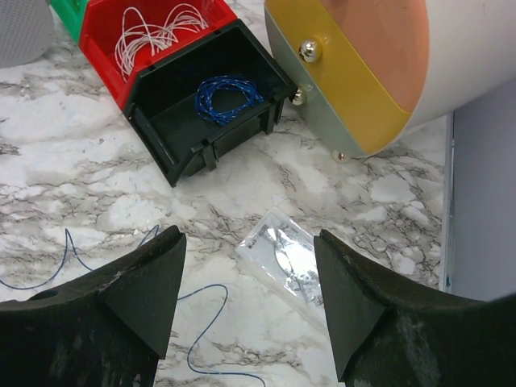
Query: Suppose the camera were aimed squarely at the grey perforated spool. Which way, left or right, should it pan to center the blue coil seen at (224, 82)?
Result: right
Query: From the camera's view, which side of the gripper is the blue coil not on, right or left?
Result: right
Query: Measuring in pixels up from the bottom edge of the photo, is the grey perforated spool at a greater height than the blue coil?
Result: yes
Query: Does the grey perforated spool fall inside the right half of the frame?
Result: no
